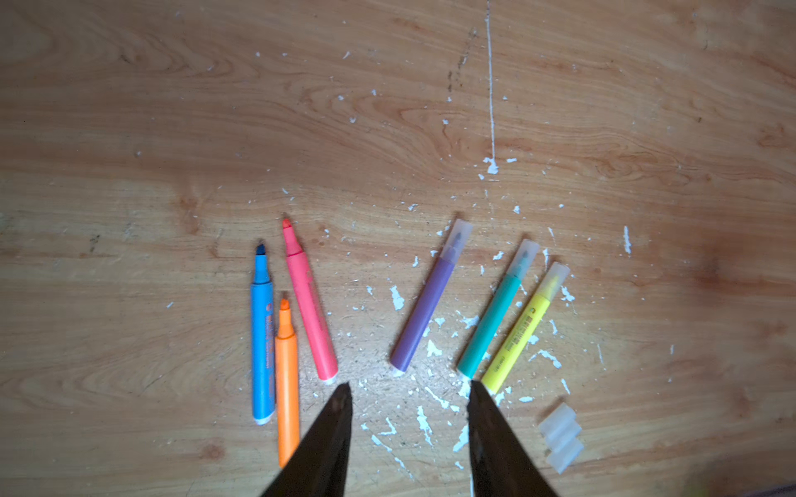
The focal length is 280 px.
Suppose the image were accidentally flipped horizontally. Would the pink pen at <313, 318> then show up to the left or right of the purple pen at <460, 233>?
right
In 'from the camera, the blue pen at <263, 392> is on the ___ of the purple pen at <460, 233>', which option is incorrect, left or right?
right
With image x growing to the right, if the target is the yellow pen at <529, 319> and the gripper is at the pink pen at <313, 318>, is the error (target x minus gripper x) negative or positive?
positive
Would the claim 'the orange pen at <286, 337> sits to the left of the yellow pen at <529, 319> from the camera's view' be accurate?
yes
